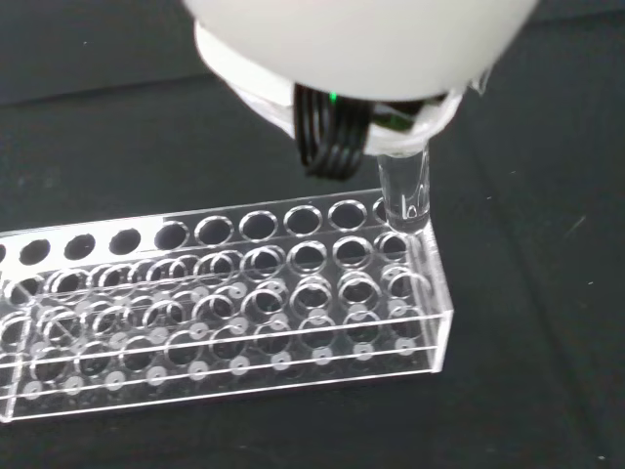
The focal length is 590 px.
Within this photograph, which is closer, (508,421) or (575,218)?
(508,421)

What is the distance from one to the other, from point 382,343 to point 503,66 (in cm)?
25.9

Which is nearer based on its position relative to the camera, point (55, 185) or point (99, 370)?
point (99, 370)

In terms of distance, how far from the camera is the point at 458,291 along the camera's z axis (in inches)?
14.17

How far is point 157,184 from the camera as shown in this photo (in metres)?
0.424

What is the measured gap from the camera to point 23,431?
32.9 centimetres

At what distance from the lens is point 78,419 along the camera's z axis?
330 millimetres

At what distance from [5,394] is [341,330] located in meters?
0.193

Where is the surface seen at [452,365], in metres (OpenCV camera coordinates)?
(0.076, 0.073, 0.334)

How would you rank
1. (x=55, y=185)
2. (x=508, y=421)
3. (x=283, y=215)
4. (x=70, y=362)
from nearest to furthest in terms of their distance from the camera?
(x=508, y=421)
(x=70, y=362)
(x=283, y=215)
(x=55, y=185)

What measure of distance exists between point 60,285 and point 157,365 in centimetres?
8.4

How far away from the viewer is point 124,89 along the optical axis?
48.3cm

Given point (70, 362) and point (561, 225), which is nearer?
point (70, 362)

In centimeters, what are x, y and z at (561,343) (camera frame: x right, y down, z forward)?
(13.8, 6.1, 33.7)

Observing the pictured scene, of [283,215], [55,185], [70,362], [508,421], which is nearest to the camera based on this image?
[508,421]

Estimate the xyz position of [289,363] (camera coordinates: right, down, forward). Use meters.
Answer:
(-0.015, 0.072, 0.336)

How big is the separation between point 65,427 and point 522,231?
0.294m

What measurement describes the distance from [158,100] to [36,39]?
0.146m

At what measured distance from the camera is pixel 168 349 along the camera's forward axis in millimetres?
344

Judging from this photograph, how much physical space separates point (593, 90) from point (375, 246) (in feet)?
0.725

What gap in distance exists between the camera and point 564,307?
1.147 feet

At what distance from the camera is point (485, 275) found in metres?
0.365

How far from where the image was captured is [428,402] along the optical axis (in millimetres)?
323
